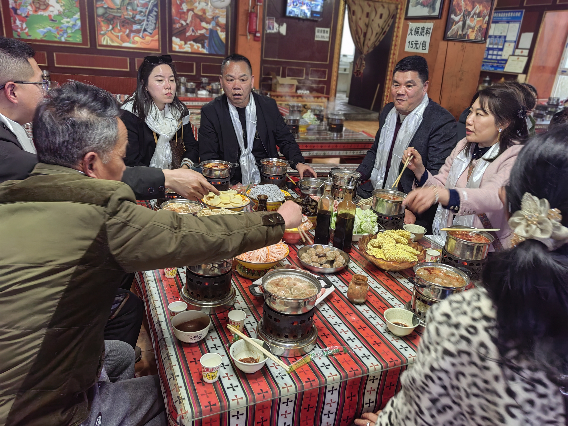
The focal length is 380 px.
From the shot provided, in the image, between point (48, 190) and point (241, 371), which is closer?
point (48, 190)

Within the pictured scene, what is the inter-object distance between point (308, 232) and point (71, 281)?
4.95 ft

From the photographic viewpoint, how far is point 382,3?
32.2 ft

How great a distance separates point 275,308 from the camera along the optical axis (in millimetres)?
1443

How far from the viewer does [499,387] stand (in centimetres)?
88

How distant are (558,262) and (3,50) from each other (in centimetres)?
290

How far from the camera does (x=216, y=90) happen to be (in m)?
7.67

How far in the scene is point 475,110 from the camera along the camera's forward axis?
2.59m

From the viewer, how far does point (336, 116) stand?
5070 millimetres

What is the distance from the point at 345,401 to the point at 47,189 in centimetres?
121

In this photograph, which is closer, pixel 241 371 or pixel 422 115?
pixel 241 371

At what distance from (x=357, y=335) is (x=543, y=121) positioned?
6991mm

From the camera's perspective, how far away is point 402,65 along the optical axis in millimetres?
3170

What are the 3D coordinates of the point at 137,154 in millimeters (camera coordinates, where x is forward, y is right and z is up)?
(3424, -1307, 521)

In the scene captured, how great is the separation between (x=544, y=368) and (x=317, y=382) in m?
0.70

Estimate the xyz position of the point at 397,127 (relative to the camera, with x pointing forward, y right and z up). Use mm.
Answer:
(3531, 1043, 781)

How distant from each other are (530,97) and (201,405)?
9.82 feet

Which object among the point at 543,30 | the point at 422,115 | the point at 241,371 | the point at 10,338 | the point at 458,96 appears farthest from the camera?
the point at 543,30

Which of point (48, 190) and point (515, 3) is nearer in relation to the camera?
point (48, 190)

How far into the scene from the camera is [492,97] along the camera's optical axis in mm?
2479

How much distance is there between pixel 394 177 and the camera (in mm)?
3527

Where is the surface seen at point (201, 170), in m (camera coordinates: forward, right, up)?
(3.04, -0.65, 0.34)

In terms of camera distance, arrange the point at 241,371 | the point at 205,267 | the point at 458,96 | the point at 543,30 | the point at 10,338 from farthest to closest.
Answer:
1. the point at 543,30
2. the point at 458,96
3. the point at 205,267
4. the point at 241,371
5. the point at 10,338
